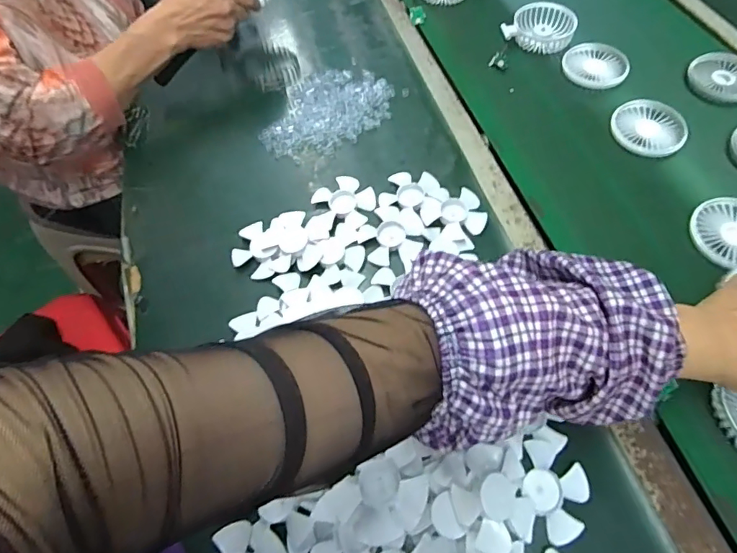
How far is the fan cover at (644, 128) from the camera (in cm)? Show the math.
Endpoints: (609, 128), (688, 128)
True size ~ 9.9 cm
Apparent size = 688 - 609 = 79 px
Focal length ~ 470 px
Depth = focal length * true size / apparent size = 470 * 9.9 / 79 = 58.9 cm
